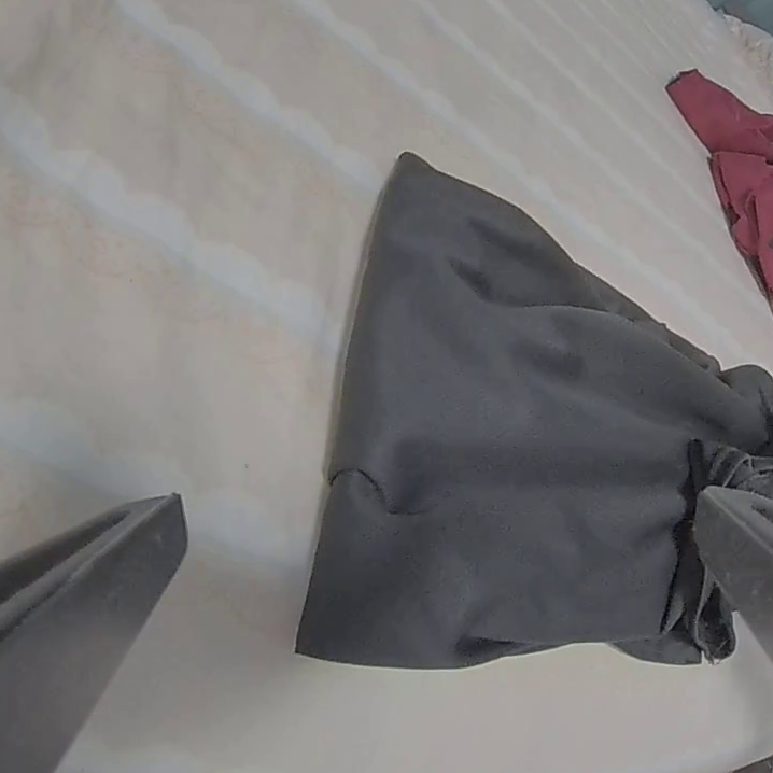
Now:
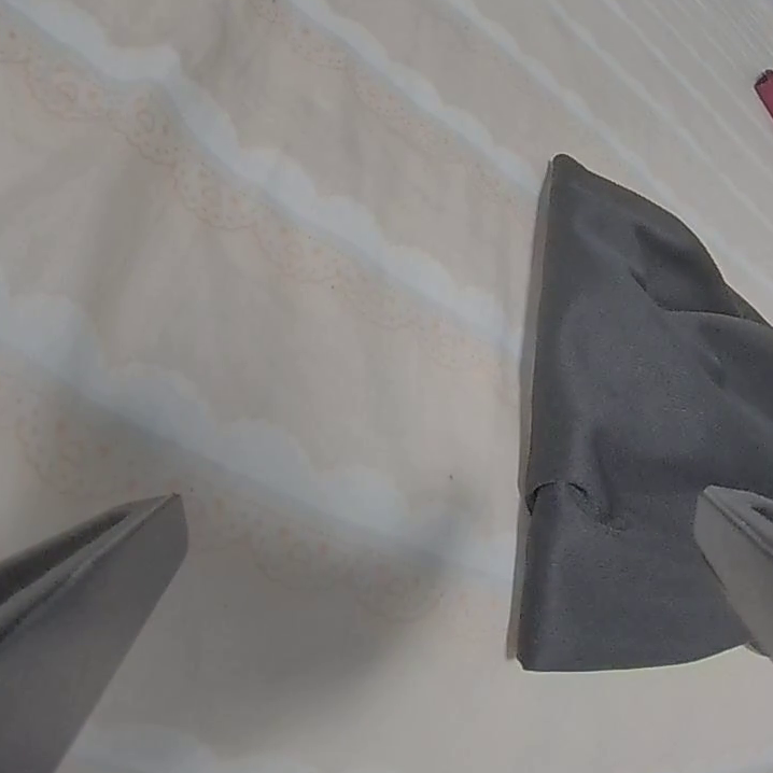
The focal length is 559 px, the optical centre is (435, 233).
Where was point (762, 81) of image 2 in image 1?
[674, 81]
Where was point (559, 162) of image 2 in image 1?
[403, 159]
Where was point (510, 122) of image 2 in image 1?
[356, 121]
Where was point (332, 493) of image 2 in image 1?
[113, 474]
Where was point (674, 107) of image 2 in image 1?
[560, 105]
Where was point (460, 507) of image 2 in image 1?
[255, 497]
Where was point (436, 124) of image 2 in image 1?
[265, 123]
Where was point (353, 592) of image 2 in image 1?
hidden
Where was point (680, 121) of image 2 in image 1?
[566, 119]
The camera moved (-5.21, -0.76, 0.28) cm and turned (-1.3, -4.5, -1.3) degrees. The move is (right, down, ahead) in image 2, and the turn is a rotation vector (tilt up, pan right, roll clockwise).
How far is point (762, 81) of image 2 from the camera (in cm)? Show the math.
In image 1: (674, 81)
Lens distortion: too large to triangulate
Depth by eye: about 61.2 cm
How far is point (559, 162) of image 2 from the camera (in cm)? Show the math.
In image 1: (403, 159)
Lens distortion: small
Corrected for the turn = (403, 159) rotated by (1.3, 4.5, 1.3) degrees = (449, 146)
Parallax in x = 449 - 559 = -110 px
Pixels from centre = 449 - 435 = 14 px
Depth = (focal length * move right - pixels from centre * move ahead) / parallax = (559 * (-5.21) - 14 * 0.28) / (-110) = (-2912.39 - 3.92) / (-110) = -2916.31 / (-110) = 26.5 cm
